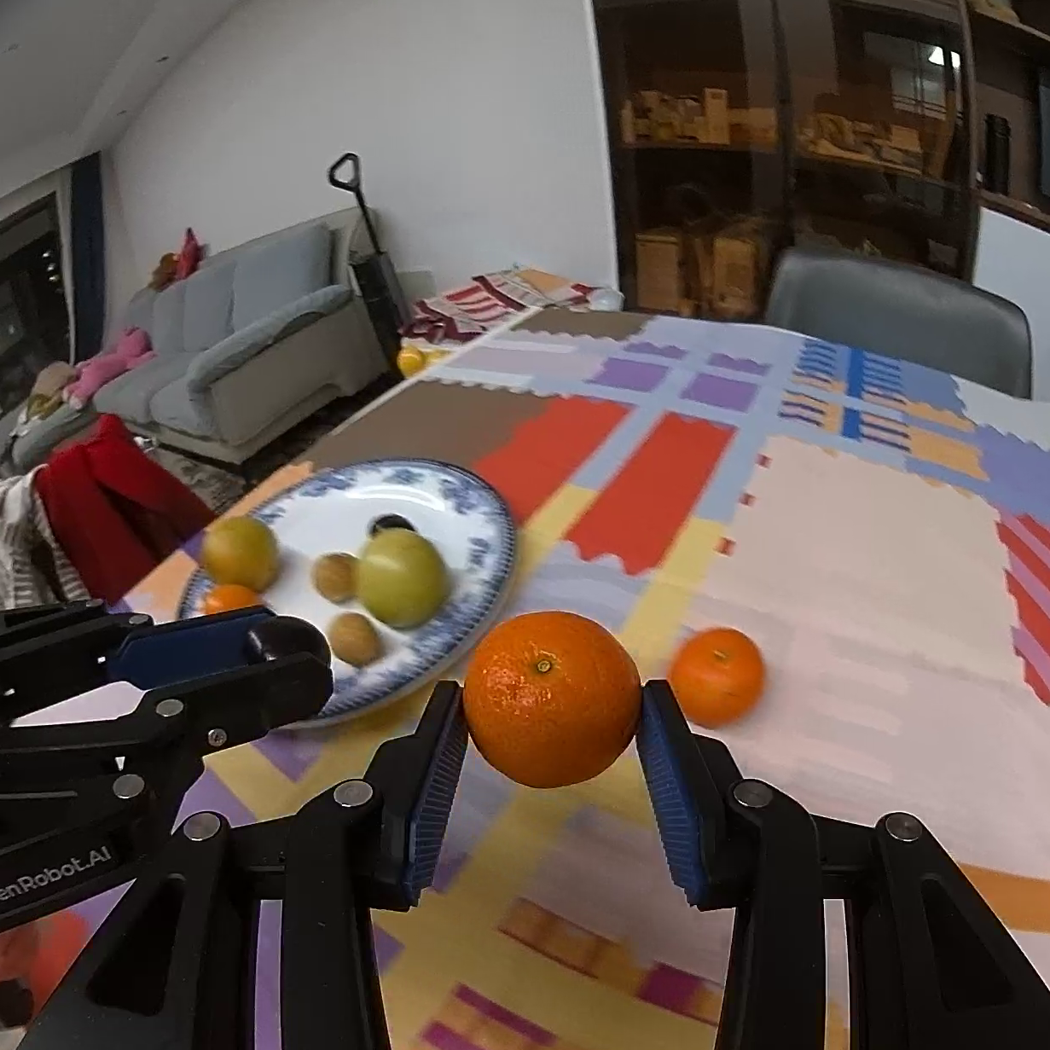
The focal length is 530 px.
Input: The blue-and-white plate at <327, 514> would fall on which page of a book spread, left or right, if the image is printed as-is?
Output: left
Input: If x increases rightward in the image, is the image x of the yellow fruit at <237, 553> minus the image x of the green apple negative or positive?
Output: negative
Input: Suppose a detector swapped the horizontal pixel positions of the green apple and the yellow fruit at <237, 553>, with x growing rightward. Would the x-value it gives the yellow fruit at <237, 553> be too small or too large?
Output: too large
